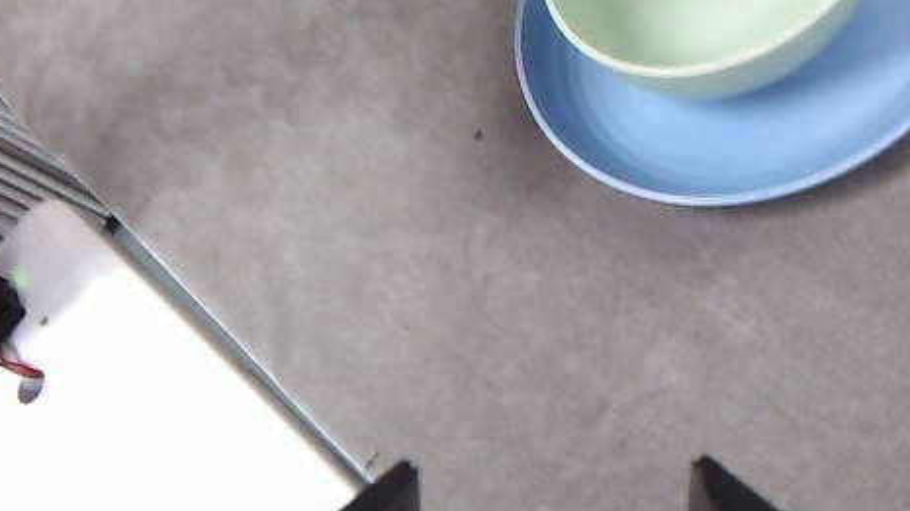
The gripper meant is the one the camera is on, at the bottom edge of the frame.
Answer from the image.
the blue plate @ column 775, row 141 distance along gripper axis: 9.9 in
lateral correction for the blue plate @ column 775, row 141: right
